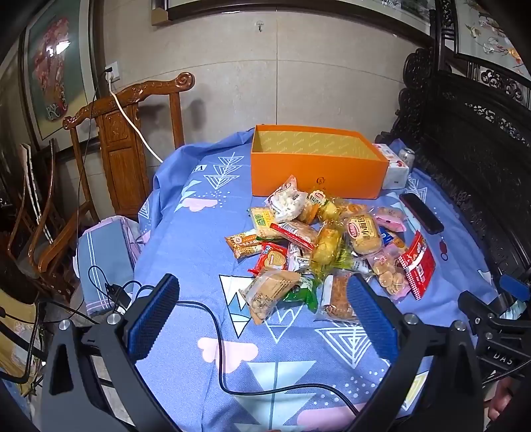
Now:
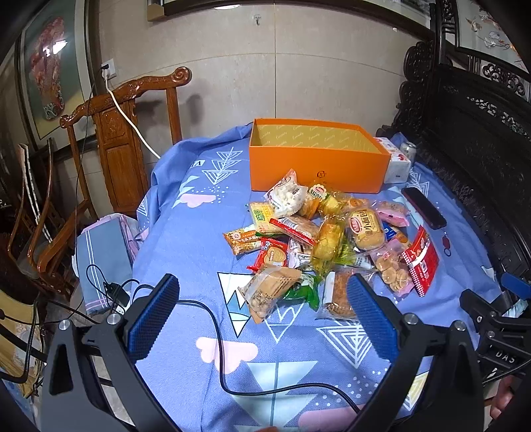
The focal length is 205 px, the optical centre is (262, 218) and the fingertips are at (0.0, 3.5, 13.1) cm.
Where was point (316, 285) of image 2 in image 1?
[314, 288]
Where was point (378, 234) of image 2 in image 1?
[376, 239]
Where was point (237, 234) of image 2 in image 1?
[238, 238]
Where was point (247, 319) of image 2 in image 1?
[248, 320]
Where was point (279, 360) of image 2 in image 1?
[278, 360]
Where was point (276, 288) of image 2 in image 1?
[276, 290]
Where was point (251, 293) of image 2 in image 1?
[251, 295]
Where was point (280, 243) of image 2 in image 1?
[280, 247]
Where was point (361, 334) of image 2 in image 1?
[359, 335]
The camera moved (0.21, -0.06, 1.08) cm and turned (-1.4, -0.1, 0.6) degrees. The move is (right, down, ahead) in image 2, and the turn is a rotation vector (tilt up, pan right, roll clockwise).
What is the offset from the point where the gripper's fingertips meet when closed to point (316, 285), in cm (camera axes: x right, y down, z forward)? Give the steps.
In image 1: (314, 288)
Lens distortion: small
With the camera's turn undone = (314, 288) rotated by (1.4, 0.1, -0.6) degrees = (315, 282)
Disparity in y = 282 - 285 = -3 px, too small to triangulate
Depth ≈ 28.6 cm
Right of the camera ≈ 8.0 cm
Down from the camera ≈ 9.9 cm
From the fingertips = (right, down, depth) - fingertips = (8.0, 9.9, 28.6) - (0.0, 3.5, 13.1) = (8.0, 6.4, 15.5) cm
Would the fingertips close on that exact spot? no
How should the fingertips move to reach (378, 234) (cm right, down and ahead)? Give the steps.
In image 1: (376, 239)
Lens distortion: too large to triangulate
Depth ≈ 28.6 cm
Right of the camera ≈ 18.4 cm
Down from the camera ≈ 2.4 cm
From the fingertips = (right, down, depth) - fingertips = (18.4, 2.4, 28.6) - (0.0, 3.5, 13.1) = (18.4, -1.1, 15.5) cm
Would the fingertips close on that exact spot? no
